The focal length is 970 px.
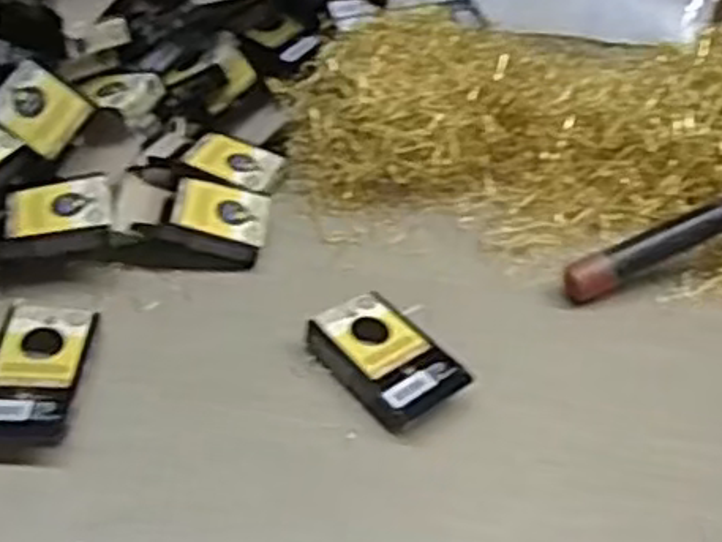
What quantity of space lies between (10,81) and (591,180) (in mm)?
414

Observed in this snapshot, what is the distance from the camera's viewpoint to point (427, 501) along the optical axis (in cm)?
54.5

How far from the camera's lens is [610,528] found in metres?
0.53

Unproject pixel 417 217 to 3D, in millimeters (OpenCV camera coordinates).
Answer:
(42, -39, 715)

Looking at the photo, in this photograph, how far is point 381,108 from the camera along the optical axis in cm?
70.4

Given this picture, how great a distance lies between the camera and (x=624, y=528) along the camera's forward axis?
0.53m

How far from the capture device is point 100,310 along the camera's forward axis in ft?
2.01

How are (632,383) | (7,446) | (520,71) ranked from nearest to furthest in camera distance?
(7,446), (632,383), (520,71)

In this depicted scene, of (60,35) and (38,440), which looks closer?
(38,440)

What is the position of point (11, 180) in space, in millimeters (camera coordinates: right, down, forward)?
(-230, -59, 655)

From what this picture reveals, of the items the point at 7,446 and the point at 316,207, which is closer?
the point at 7,446

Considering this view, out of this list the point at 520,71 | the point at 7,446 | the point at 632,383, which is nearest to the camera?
the point at 7,446

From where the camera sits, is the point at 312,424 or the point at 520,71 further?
the point at 520,71

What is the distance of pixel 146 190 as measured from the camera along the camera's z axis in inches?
26.76

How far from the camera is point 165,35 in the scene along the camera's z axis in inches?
29.86

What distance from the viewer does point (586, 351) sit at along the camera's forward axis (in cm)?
61.8

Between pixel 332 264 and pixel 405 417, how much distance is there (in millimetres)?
149

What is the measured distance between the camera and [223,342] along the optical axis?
60.8 cm

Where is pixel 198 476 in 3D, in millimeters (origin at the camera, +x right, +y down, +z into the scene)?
(-89, 113, 538)

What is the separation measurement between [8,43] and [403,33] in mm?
283

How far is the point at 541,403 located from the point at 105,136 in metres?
0.34

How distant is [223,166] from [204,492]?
26.7 cm

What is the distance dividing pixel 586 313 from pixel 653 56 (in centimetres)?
22.0
